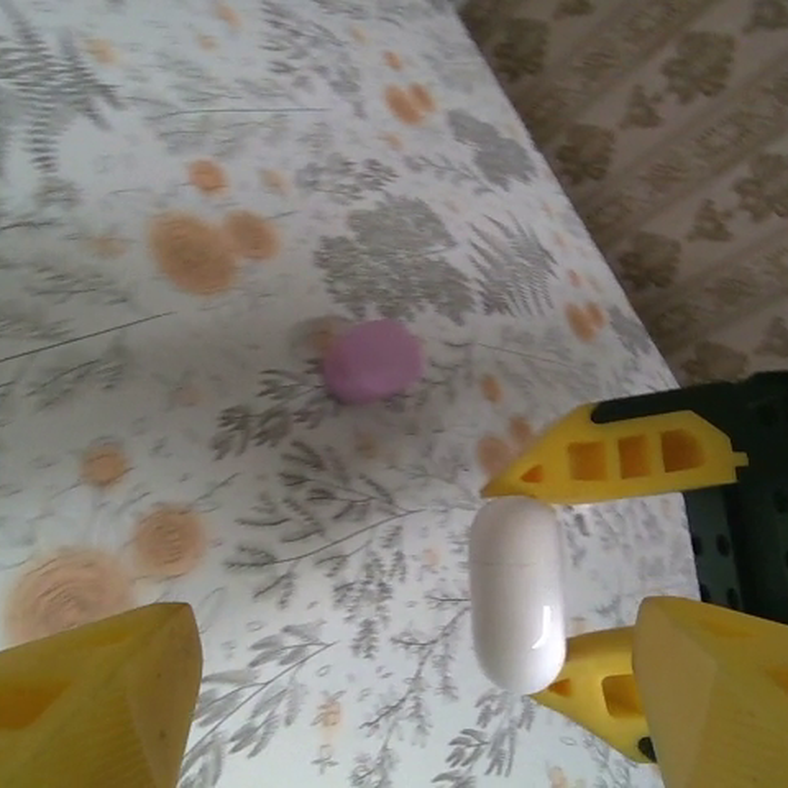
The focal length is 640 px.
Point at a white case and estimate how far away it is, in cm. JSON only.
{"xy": [517, 591], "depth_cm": 13.6}
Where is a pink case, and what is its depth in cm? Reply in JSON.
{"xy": [370, 360], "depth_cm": 33.3}
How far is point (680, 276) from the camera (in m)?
0.695
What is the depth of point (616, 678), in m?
0.162
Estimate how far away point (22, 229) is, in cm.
26.1
